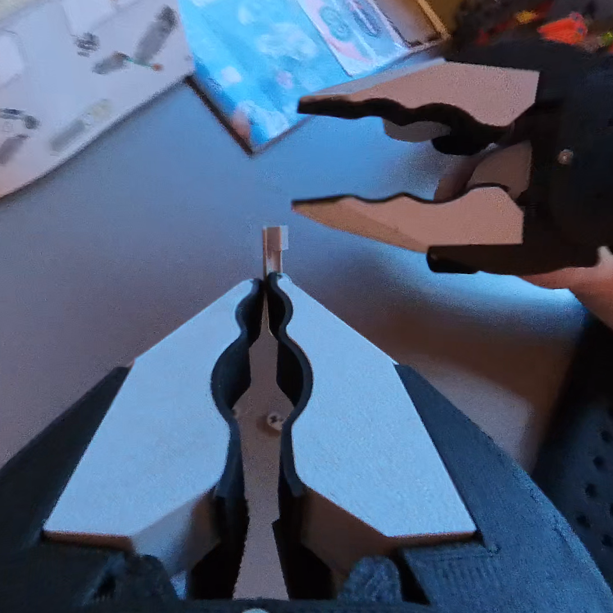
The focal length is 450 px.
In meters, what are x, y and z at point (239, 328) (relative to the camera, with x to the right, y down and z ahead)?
(-0.016, 0.005, 0.106)

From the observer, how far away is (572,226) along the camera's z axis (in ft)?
0.672

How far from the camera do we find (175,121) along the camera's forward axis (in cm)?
28.9

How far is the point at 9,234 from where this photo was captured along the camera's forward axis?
22.9cm

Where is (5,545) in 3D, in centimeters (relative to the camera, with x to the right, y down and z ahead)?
(-4.2, 3.4, 5.9)

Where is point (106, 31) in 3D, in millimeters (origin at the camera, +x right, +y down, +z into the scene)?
(-107, -145, 237)

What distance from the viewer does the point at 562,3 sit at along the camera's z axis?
352 mm

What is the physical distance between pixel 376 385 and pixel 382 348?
21.7 cm

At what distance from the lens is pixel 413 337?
12.49 inches

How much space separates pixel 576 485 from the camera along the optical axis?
309 millimetres

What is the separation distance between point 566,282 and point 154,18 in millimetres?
294

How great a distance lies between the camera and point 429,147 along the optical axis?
375 millimetres

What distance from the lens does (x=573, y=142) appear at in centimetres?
20.3

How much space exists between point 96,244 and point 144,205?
0.122 feet

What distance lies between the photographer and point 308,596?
23.6cm
